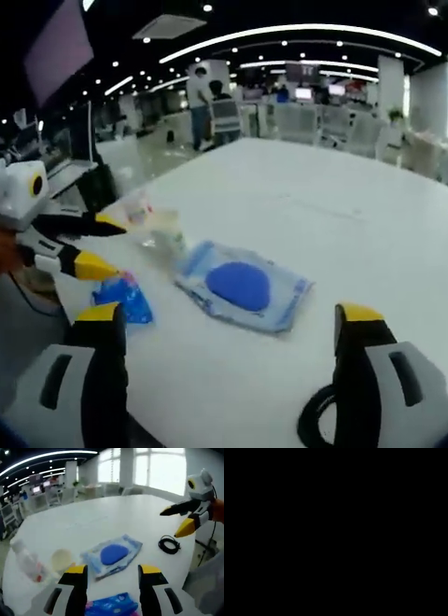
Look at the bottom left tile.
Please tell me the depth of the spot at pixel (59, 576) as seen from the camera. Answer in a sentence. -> The depth of the spot at pixel (59, 576) is 21.4 centimetres.
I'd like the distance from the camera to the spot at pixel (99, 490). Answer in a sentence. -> From where the picture was taken, the spot at pixel (99, 490) is about 293.4 centimetres away.
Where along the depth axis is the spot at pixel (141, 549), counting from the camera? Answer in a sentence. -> The estimated depth of the spot at pixel (141, 549) from the camera is 33.7 centimetres.
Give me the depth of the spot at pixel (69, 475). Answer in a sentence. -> The estimated depth of the spot at pixel (69, 475) from the camera is 400.5 centimetres.
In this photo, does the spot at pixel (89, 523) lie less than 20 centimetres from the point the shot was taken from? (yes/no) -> No
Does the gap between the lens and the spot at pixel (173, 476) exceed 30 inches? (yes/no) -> Yes
